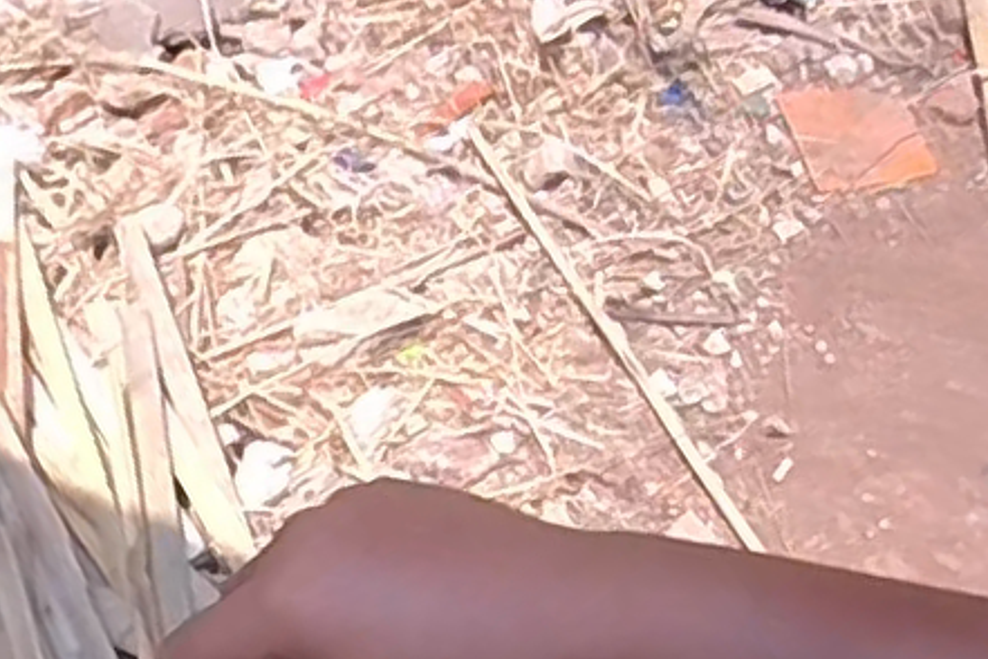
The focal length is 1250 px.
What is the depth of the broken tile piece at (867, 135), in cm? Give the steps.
Edges: (777, 101), (936, 173)
True span ≈ 17.6 cm
Span in pixels = √((936 − 777)² + (173 − 101)²) = 175 px
Depth = focal length × true span / span in pixels = 1250 × 17.6 / 175 = 125.7 cm
